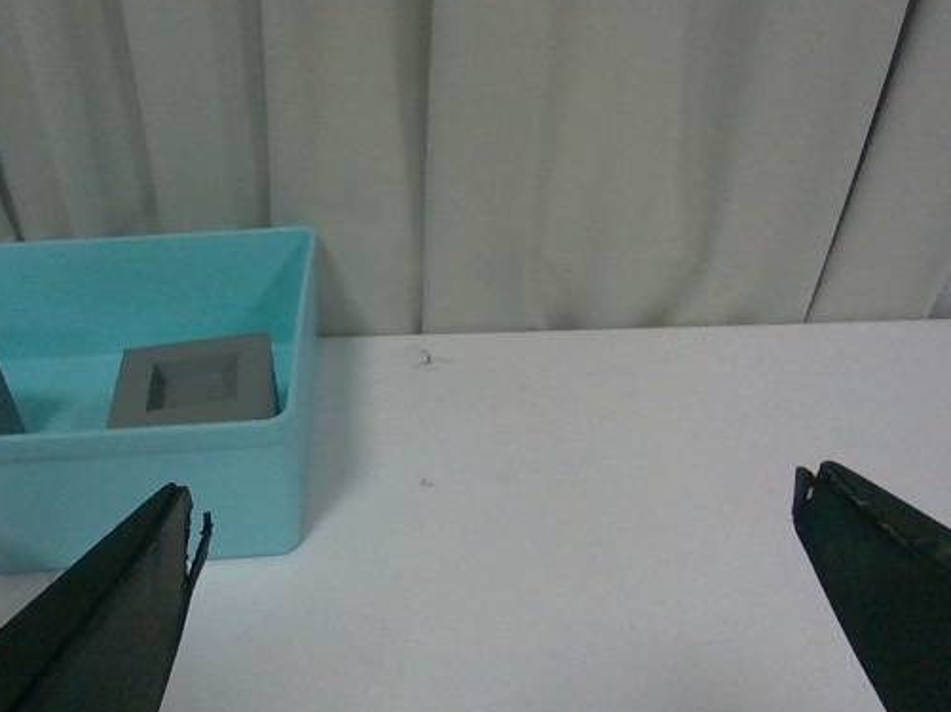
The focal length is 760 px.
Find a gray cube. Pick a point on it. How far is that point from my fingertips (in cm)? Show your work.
Where the fingertips would meet: pixel (465, 490), depth ≈ 10.0 cm
Gray cube: pixel (217, 378), depth ≈ 45.5 cm
Ahead = object depth − fingertip depth = 45.5 − 10.0 = 35.5 cm
Right of the fingertips ≈ -12.1 cm
Down from the fingertips ≈ 1.3 cm
Straight-line distance = √(ahead² + right² + down²) = √(35.5² + (-12.1)² + 1.3²) = 37.5 cm
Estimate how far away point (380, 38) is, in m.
0.50
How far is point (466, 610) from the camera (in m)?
0.40
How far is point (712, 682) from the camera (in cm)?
35.8
